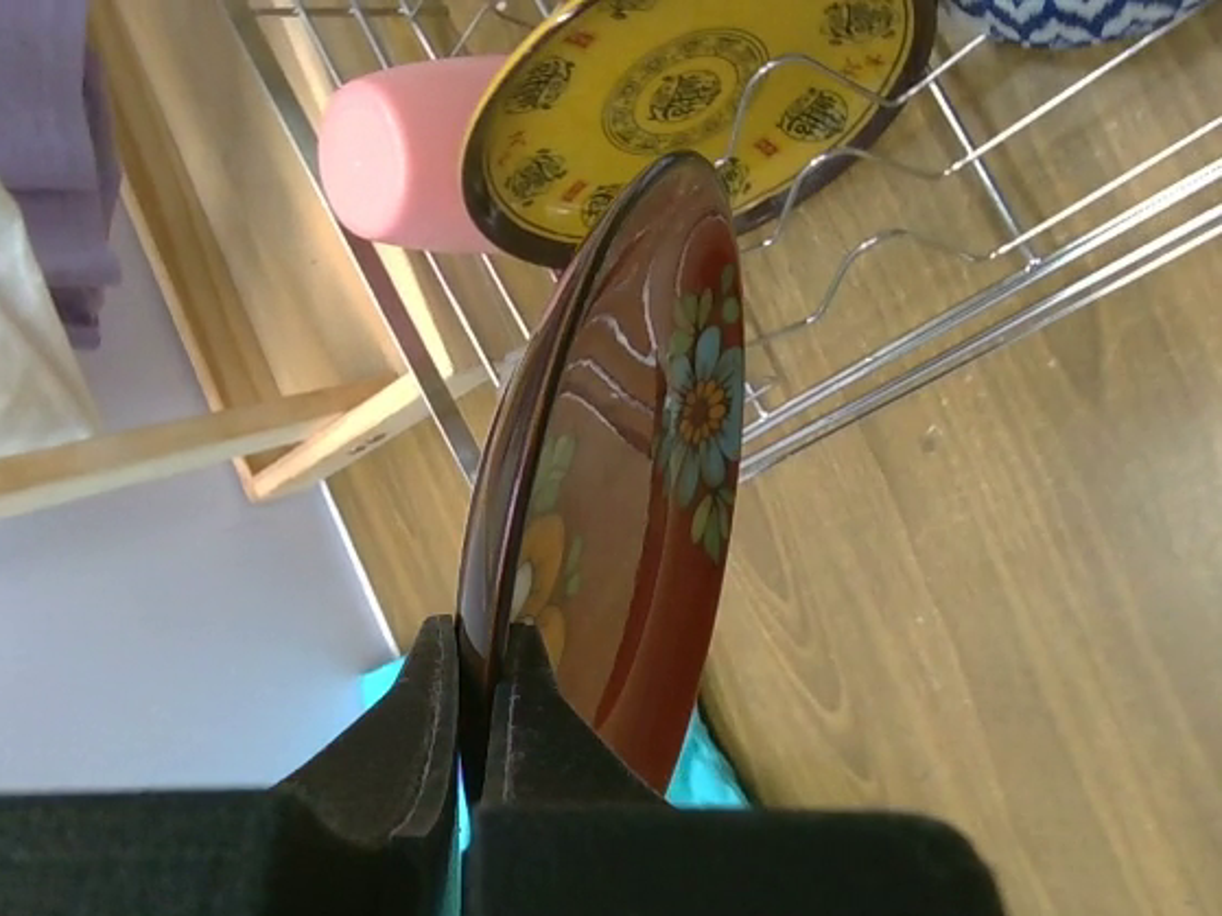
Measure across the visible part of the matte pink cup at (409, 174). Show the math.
Real size: about 6.1 cm
Opposite edges: (406, 246), (414, 65)
Size in pixels = sqrt((414 - 406)^2 + (246 - 65)^2) = 181 px
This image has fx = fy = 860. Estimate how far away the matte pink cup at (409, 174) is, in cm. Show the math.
Depth = focal length * real size / size in pixels = 860 * 6.1 / 181 = 29.0 cm
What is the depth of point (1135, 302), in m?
0.277
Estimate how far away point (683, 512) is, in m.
0.209
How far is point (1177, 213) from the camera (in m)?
0.264
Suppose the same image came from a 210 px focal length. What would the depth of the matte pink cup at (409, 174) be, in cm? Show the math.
Depth = focal length * real size / size in pixels = 210 * 6.1 / 181 = 7.1 cm
